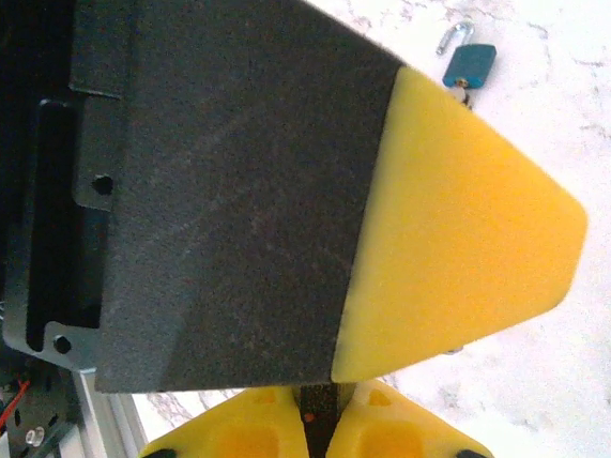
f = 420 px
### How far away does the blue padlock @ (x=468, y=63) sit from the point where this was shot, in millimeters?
251

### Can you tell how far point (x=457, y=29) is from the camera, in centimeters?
27.8

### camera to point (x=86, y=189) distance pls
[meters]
0.058

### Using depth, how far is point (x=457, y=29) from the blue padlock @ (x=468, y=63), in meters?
0.042

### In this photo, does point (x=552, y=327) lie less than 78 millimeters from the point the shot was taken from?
No.

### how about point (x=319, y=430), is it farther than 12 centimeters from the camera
No.

